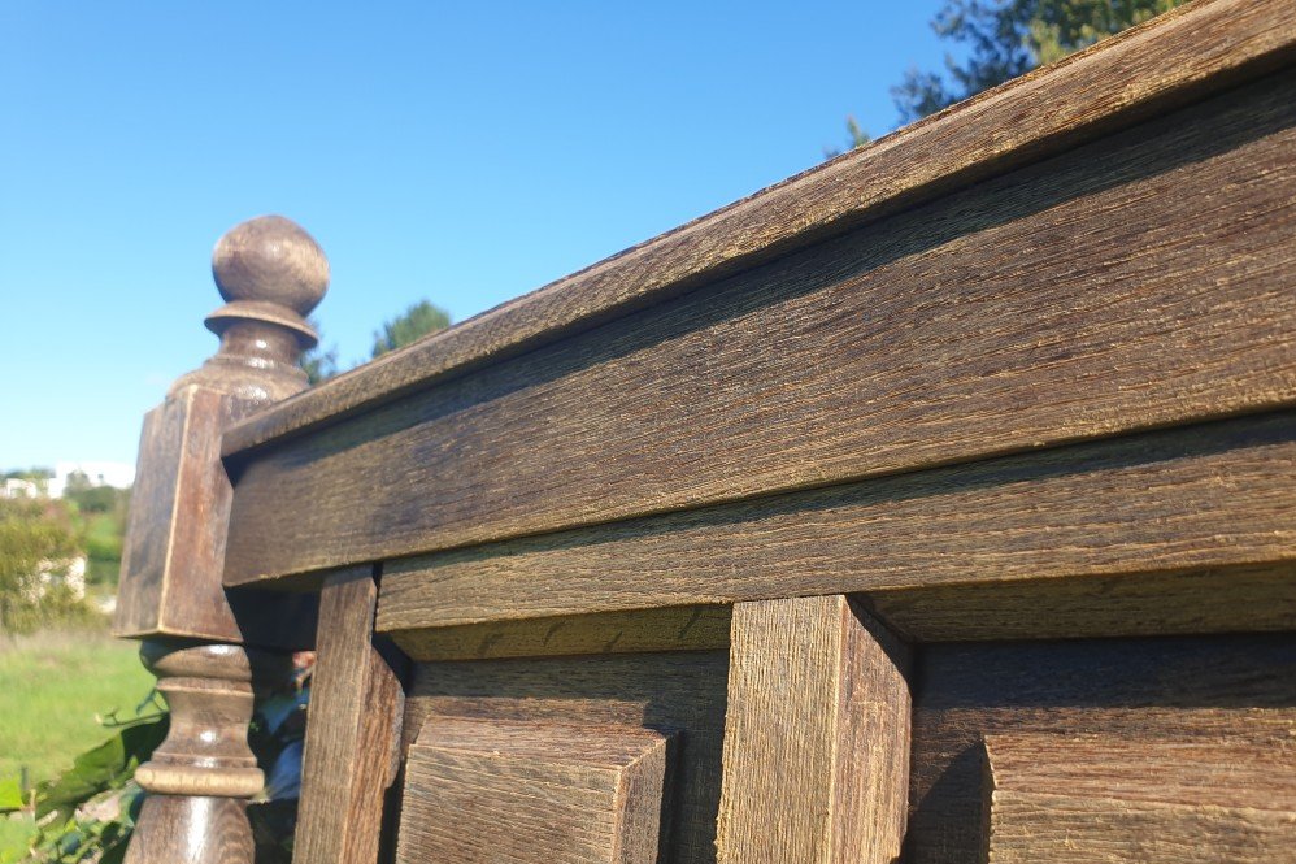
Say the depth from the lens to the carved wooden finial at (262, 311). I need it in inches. 31.2 inches
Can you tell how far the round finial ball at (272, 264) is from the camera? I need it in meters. 0.789 meters
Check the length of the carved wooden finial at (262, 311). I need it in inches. 3.7 inches
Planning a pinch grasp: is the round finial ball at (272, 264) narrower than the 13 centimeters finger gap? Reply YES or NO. YES
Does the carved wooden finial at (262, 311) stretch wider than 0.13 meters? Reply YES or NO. NO
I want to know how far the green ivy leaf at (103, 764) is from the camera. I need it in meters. 0.840 meters
